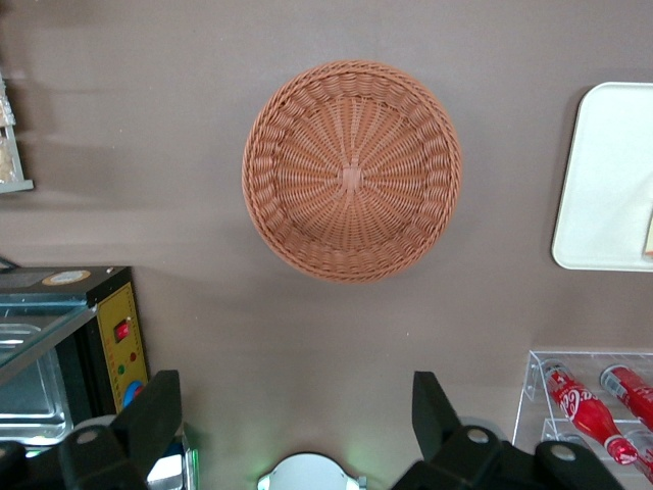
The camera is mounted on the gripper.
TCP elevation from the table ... 448 mm
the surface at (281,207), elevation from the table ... 18 mm
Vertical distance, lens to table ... 590 mm
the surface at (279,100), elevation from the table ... 55 mm
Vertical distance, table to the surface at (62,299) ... 125 mm
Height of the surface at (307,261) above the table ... 50 mm
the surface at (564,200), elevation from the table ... 0 mm
